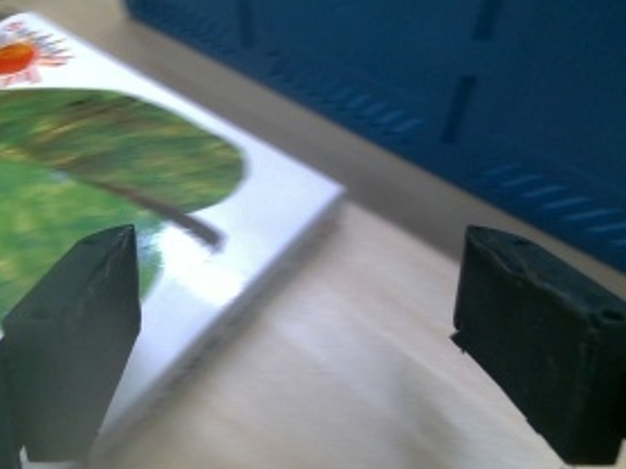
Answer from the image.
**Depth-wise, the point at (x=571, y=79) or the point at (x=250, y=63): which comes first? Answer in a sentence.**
It's the point at (x=571, y=79).

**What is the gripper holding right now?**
The gripper isn't holding anything; its jaws are open and empty.

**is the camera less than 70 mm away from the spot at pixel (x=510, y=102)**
No.

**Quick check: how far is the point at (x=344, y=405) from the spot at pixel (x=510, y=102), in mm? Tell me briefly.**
roughly 87 mm

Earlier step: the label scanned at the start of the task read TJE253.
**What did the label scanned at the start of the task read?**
TJE253

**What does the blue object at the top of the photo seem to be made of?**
Probably plastic

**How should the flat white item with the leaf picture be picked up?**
Grip it firmly by its edges and keep it level so the glossy surface doesn't slip or get scratched.

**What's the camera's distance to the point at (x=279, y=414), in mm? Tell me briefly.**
Around 125 mm.

